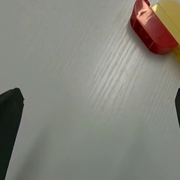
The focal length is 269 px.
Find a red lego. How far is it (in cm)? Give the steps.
Pixel: (150, 25)
Edge pixels: (133, 5), (167, 53)
Size in pixels = √((167 - 133)² + (53 - 5)²) = 59 px
Real size ≈ 6.2 cm
Depth = focal length · real size / size in pixels = 269 · 6.2 / 59 = 28.3 cm
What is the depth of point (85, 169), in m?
0.27
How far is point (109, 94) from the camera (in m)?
0.28
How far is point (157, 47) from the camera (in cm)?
27.8
